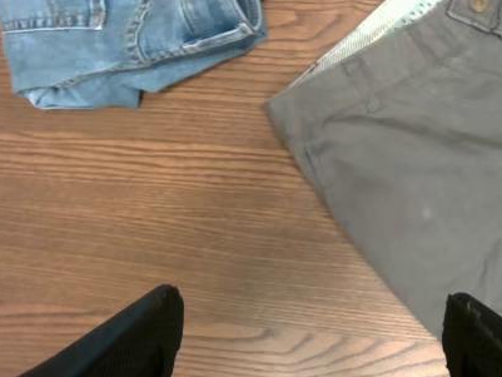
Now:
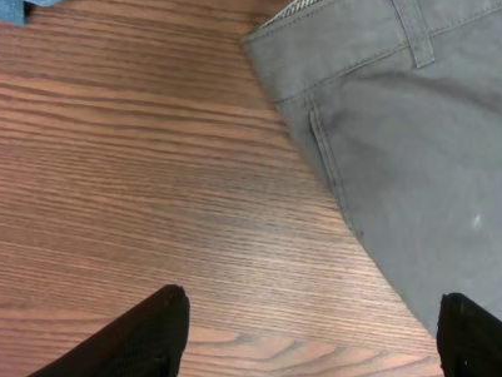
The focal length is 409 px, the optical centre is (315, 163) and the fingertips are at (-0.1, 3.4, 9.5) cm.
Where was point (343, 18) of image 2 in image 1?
[322, 87]
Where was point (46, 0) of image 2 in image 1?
[154, 88]
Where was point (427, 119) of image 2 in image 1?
[381, 144]
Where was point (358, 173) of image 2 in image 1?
[342, 185]
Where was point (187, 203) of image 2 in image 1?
[228, 219]
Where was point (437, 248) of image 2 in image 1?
[404, 239]
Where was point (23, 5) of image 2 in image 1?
[139, 95]
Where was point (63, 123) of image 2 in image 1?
[151, 168]
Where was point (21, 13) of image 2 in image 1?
[137, 100]
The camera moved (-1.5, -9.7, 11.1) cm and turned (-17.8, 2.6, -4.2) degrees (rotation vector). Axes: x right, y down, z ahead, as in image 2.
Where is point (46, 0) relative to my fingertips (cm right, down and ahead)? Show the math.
In image 1: (154, 88)
Lens distortion: small
Corrected for the turn = (154, 88) rotated by (17.8, -2.6, 4.2) degrees = (123, -74)
Parallax in x = 123 - 46 = 77 px
Pixels from centre = 123 - 315 = -192 px
Depth = (focal length * move right - pixels from centre * move ahead) / parallax = (409 * (-1.5) - (-192) * 11.1) / 77 = (-613.5 - (-2131.2)) / 77 = 1517.7 / 77 = 19.7 cm
Right of the camera: about -13.1 cm
Down from the camera: about -8.0 cm
Offset = (right, down, depth) - fingertips = (-13.1, -8.0, 19.7) - (-0.1, 3.4, 9.5) = (-13.0, -11.4, 10.2) cm
Would the fingertips close on that exact spot? no
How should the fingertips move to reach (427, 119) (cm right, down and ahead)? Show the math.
In image 1: (381, 144)
Lens distortion: small
Corrected for the turn = (381, 144) rotated by (17.8, -2.6, 4.2) degrees = (372, 16)
Parallax in y = 16 - 119 = -103 px
Pixels from centre = 16 - 163 = -147 px
Depth = (focal length * move down - pixels from centre * move ahead) / parallax = (409 * (-9.7) - (-147) * 11.1) / (-103) = (-3967.3 - (-1631.7)) / (-103) = -2335.6 / (-103) = 22.7 cm
Right of the camera = (x - centre x) * depth / focal length = (427 - 315) * 22.7 / 409 = 6.2 cm
Down from the camera = (y - centre y) * depth / focal length = (119 - 163) * 22.7 / 409 = -2.4 cm
Offset = (right, down, depth) - fingertips = (6.2, -2.4, 22.7) - (-0.1, 3.4, 9.5) = (6.3, -5.8, 13.2) cm
Would the fingertips close on that exact spot? no
